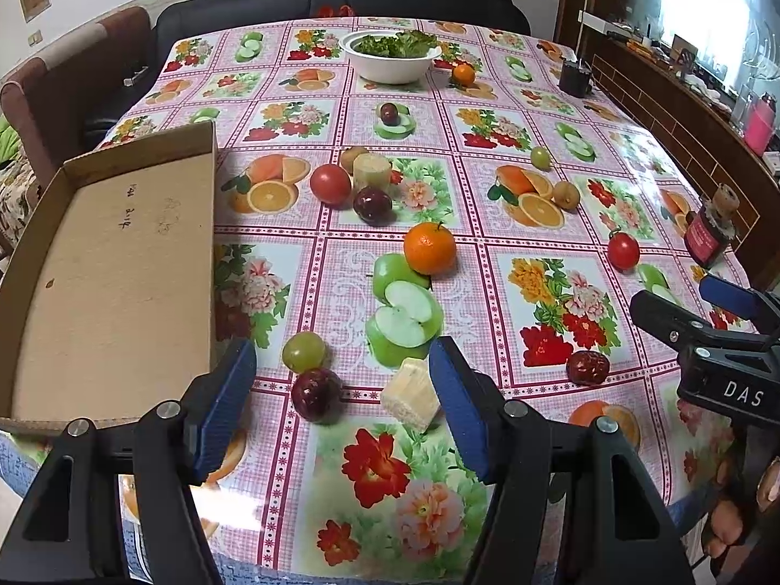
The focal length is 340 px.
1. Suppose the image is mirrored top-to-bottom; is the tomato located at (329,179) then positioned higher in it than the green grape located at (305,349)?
no
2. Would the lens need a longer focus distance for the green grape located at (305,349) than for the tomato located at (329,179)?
no
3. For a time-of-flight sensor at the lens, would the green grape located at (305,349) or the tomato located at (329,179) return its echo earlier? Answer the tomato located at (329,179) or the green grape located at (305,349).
the green grape
